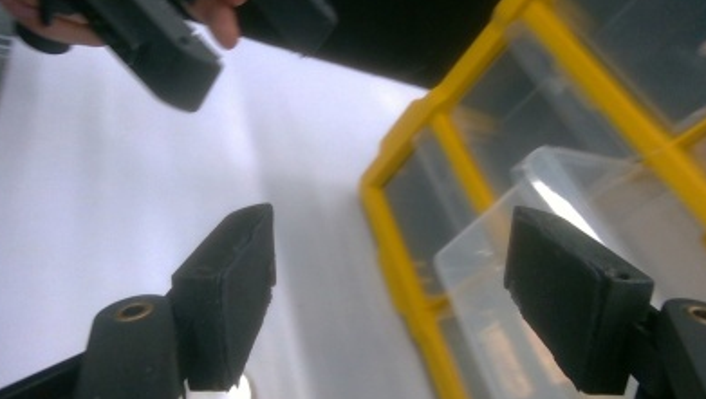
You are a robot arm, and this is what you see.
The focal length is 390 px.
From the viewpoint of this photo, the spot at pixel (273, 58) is 44.9 cm away.
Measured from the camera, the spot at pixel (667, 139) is 18.4 cm away.
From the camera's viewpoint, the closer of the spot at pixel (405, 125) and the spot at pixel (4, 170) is the spot at pixel (4, 170).
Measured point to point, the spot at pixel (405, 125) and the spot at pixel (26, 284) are 26.6 cm apart.
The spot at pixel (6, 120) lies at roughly 25.9 cm from the camera.
